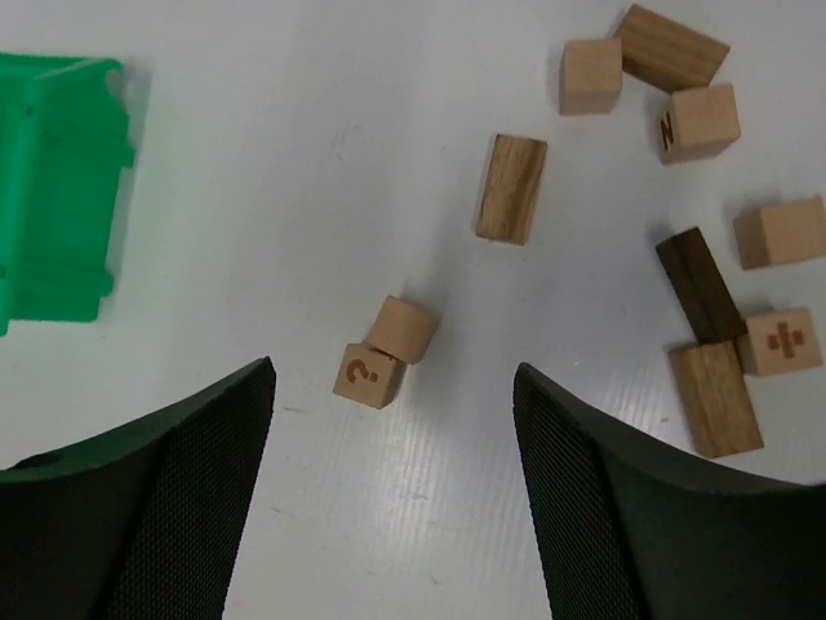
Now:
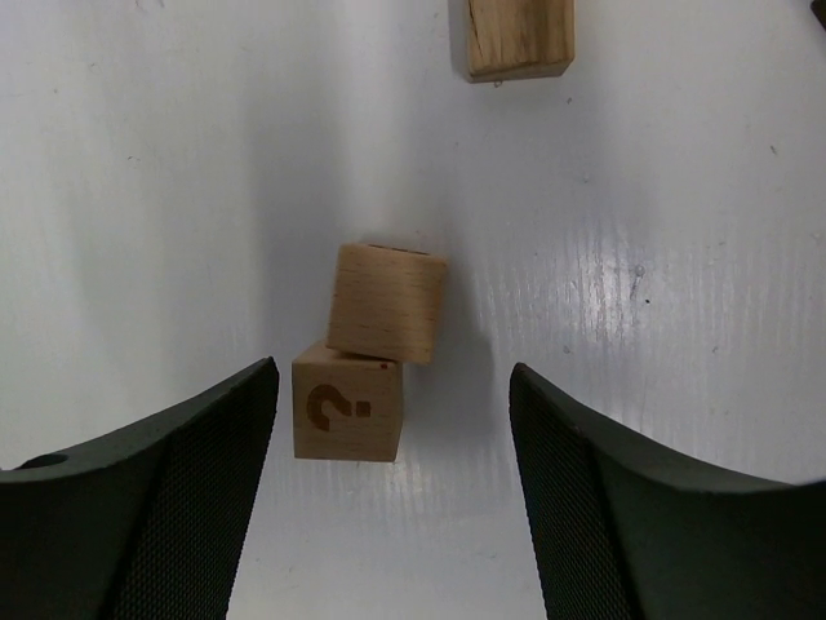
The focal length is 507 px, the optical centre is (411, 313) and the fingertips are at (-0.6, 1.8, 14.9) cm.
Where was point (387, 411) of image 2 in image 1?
[385, 382]
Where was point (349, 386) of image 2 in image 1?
[370, 364]
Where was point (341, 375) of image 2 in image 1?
[368, 357]
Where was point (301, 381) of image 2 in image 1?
[348, 354]
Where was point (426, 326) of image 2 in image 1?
[418, 346]
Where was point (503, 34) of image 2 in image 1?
[494, 221]
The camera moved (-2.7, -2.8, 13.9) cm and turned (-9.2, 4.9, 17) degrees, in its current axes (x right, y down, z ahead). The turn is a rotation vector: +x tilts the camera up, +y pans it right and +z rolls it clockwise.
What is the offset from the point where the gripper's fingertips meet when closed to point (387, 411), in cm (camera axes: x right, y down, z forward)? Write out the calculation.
Match in image 1: (385, 382)
Lens distortion: small
Without the rotation = (385, 382) rotated by (9.2, -4.9, -17) degrees = (352, 312)
Shift in y = 312 - 411 = -99 px
Pixels from centre = 312 - 313 = -1 px
Depth = (focal length * move down - pixels from centre * move ahead) / shift = (507 * (-2.8) - (-1) * 13.9) / (-99) = (-1419.6 - (-13.9)) / (-99) = -1405.7 / (-99) = 14.2 cm
Right of the camera = (x - centre x) * depth / focal length = (387 - 411) * 14.2 / 507 = -0.7 cm
Down from the camera = (y - centre y) * depth / focal length = (411 - 313) * 14.2 / 507 = 2.7 cm
From the fingertips = (right, down, depth) - fingertips = (-0.7, 2.7, 14.2) - (-0.6, 1.8, 14.9) = (-0.1, 0.9, -0.7) cm
Between the fingers? yes
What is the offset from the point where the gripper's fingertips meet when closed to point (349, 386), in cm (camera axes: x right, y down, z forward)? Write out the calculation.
Match in image 1: (370, 364)
Lens distortion: small
Without the rotation = (370, 364) rotated by (9.2, -4.9, -17) degrees = (332, 300)
Shift in y = 300 - 386 = -86 px
Pixels from centre = 300 - 313 = -13 px
Depth = (focal length * move down - pixels from centre * move ahead) / shift = (507 * (-2.8) - (-13) * 13.9) / (-86) = (-1419.6 - (-180.7)) / (-86) = -1238.9 / (-86) = 14.4 cm
Right of the camera = (x - centre x) * depth / focal length = (349 - 411) * 14.4 / 507 = -1.8 cm
Down from the camera = (y - centre y) * depth / focal length = (386 - 313) * 14.4 / 507 = 2.1 cm
From the fingertips = (right, down, depth) - fingertips = (-1.8, 2.1, 14.4) - (-0.6, 1.8, 14.9) = (-1.2, 0.3, -0.5) cm
Between the fingers? yes
